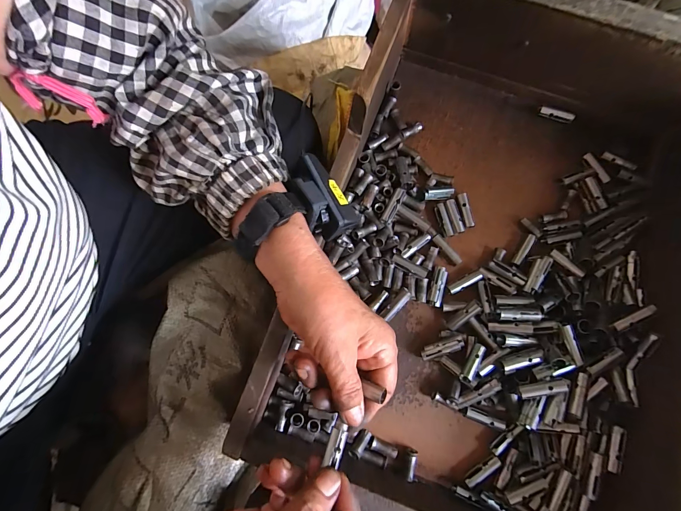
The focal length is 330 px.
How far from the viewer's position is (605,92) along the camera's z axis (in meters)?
0.330

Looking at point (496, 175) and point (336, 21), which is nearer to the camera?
point (496, 175)

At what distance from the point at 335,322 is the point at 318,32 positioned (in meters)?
0.547

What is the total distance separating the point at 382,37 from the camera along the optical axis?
11.51 inches

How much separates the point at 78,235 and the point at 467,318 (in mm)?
355

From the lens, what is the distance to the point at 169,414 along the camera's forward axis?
0.988ft

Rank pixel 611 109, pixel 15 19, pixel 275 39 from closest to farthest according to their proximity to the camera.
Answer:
pixel 15 19
pixel 611 109
pixel 275 39

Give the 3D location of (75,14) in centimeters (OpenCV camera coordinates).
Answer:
(-16.0, -14.5, 19.6)

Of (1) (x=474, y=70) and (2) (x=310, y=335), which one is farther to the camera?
(1) (x=474, y=70)

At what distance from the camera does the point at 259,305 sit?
1.111ft

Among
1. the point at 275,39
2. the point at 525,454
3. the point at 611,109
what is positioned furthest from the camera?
the point at 275,39

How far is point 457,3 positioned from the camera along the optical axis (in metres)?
0.299

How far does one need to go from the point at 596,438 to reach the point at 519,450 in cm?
6.4

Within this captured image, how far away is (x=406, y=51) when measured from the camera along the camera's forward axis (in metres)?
0.375

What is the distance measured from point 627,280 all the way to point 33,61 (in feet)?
1.614

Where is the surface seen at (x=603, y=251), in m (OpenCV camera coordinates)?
(0.263, -0.004, 0.326)

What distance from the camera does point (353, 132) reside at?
12.24 inches

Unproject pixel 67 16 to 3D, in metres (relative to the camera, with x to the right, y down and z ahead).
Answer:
(-0.163, -0.143, 0.194)

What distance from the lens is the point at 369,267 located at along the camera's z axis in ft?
1.074

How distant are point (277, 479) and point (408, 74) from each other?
428 mm

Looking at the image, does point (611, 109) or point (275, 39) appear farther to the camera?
point (275, 39)

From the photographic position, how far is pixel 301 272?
225 millimetres

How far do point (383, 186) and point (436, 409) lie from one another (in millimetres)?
226
